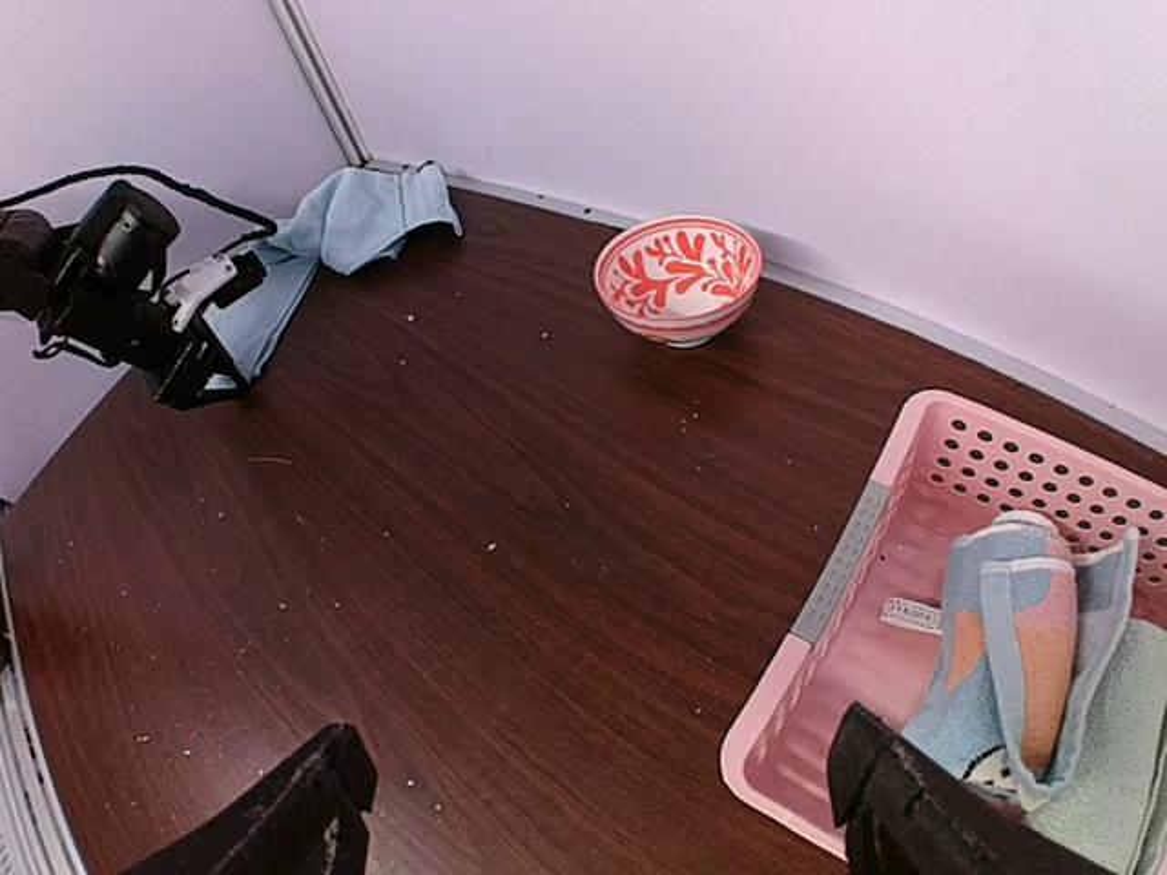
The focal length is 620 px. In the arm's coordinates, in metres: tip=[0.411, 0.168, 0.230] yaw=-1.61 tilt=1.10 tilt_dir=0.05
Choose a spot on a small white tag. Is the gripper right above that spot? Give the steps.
Small white tag: at (905, 615)
Spot straight below the gripper: (686, 823)
Gap right in the picture ≈ 0.123 m
Gap up in the picture ≈ 0.090 m
Picture right, in the arm's axes = (cos(yaw), sin(yaw)) = (cos(-1.61), sin(-1.61)) = (-0.039, -0.999)
Picture up, in the arm's axes = (-sin(yaw), cos(yaw)) = (0.999, -0.039)
Move = gap right × picture right + gap up × picture up = 0.123 × (-0.039, -0.999) + 0.090 × (0.999, -0.039) = (0.085, -0.126) m
Target = tip + move = (0.411, 0.168) + (0.085, -0.126) = (0.496, 0.042) m
Distance to move = √(0.085² + (-0.126)²) = 0.152 m
Lined up (within 0.02 m)? 0.152 ≥ 0.02, so no
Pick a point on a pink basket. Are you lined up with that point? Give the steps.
Pink basket: at (958, 463)
Spot straight below the gripper: (686, 823)
Gap right in the picture ≈ 0.163 m
Gap up in the picture ≈ 0.153 m
Picture right, in the arm's axes = (cos(yaw), sin(yaw)) = (cos(-1.61), sin(-1.61)) = (-0.039, -0.999)
Picture up, in the arm's axes = (-sin(yaw), cos(yaw)) = (0.999, -0.039)
Move = gap right × picture right + gap up × picture up = 0.163 × (-0.039, -0.999) + 0.153 × (0.999, -0.039) = (0.146, -0.169) m
Target = tip + move = (0.411, 0.168) + (0.146, -0.169) = (0.557, -0.001) m
Distance to move = √(0.146² + (-0.169)²) = 0.223 m
Lined up (within 0.02 m)? 0.223 ≥ 0.02, so no
